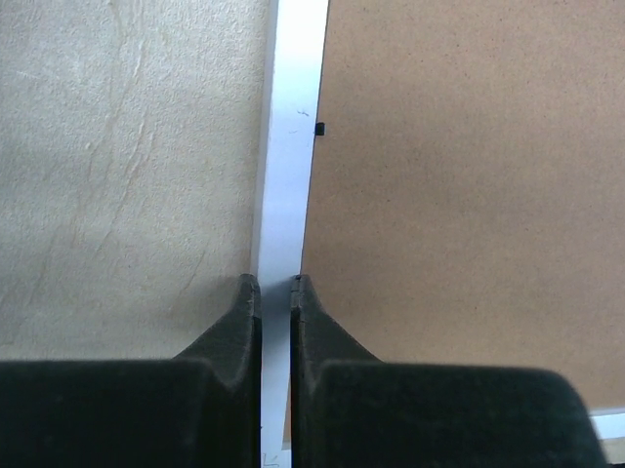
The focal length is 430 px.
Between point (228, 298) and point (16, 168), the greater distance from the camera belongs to point (228, 298).
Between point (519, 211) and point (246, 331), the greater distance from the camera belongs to point (519, 211).
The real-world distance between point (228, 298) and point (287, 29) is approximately 95 mm.
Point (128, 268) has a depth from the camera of 144 mm.
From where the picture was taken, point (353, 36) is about 139 mm away.
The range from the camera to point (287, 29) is 131 mm.
